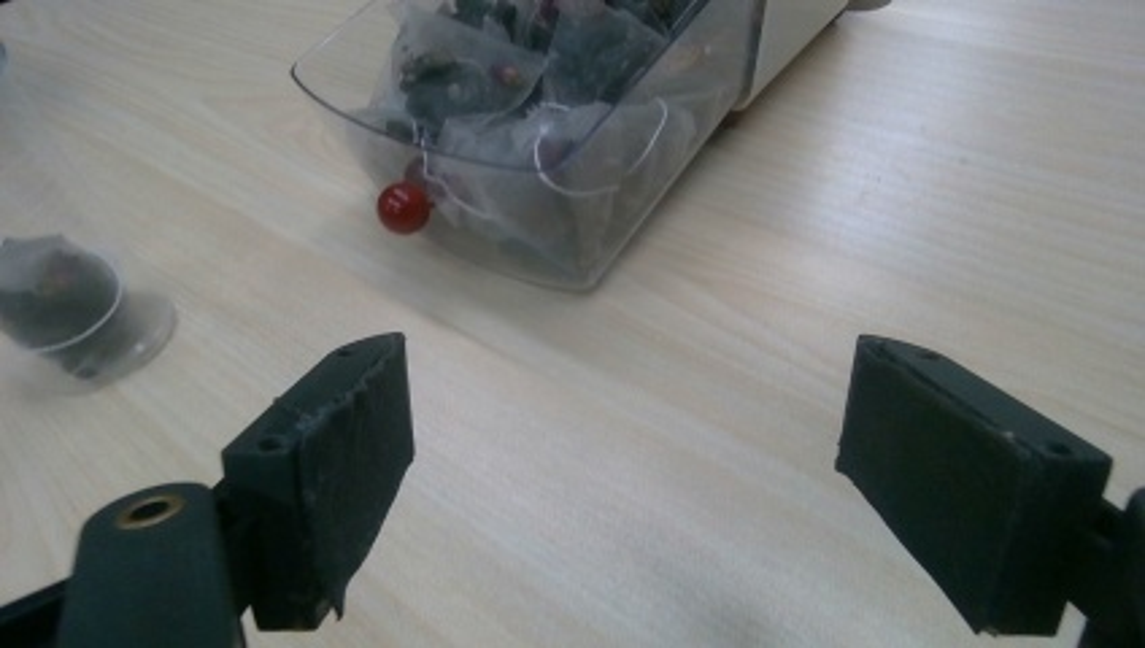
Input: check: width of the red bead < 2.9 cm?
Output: Yes
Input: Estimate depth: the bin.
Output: 17.8 cm
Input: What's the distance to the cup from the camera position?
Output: 18.3 cm
